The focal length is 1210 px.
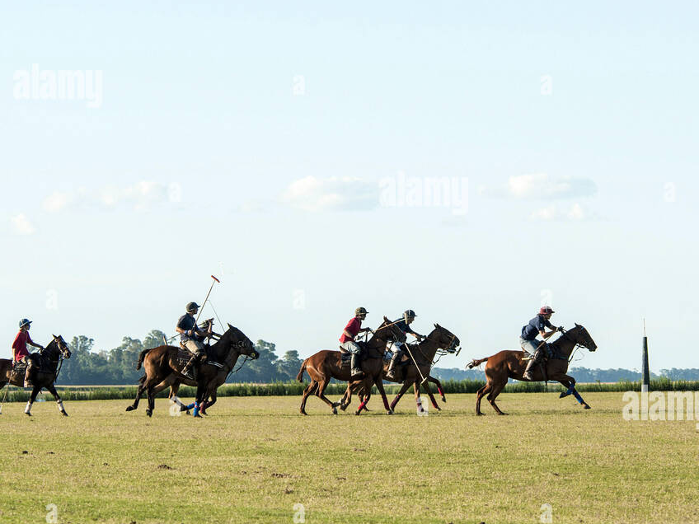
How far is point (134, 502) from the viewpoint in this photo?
1543 cm

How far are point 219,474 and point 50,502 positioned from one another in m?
3.40

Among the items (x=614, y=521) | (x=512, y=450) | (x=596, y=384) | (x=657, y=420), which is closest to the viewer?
(x=614, y=521)

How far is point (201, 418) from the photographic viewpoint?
105ft

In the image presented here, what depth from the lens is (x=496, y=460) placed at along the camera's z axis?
770 inches

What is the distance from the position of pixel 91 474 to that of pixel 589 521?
8.16 meters

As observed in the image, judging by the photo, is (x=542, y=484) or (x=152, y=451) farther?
(x=152, y=451)

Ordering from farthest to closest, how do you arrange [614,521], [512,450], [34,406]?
[34,406] → [512,450] → [614,521]

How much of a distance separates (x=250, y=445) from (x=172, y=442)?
184 cm

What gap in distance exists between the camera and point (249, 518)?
14024 mm

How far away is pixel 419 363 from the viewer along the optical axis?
33400 mm

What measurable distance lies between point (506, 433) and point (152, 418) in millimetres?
11421

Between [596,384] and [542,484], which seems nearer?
[542,484]

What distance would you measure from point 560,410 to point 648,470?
15616mm

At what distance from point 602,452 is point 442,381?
32745 millimetres

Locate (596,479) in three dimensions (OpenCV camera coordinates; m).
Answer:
(3.49, 3.09, 17.07)

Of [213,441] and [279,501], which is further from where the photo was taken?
[213,441]

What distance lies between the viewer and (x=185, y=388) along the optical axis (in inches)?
2255

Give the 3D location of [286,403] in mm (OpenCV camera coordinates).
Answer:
(-2224, 5015, 43417)

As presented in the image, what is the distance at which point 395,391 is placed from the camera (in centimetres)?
6263

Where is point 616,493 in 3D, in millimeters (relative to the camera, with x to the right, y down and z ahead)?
(3474, 3027, 15717)

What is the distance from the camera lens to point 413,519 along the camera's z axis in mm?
13816

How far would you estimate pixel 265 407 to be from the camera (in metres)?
40.0
